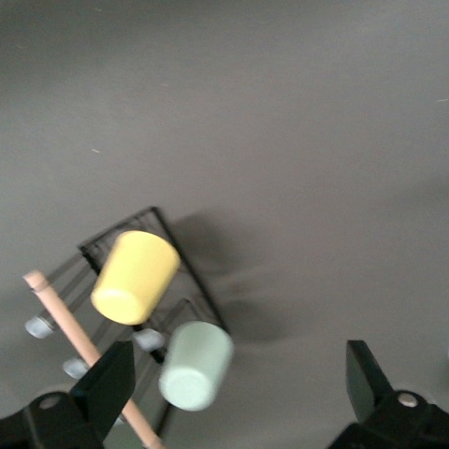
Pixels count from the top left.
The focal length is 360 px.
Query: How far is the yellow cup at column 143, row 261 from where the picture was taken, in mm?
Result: 399 mm
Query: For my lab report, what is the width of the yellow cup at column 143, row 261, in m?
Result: 0.070 m
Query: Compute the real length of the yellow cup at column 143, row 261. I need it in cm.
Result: 10.2 cm
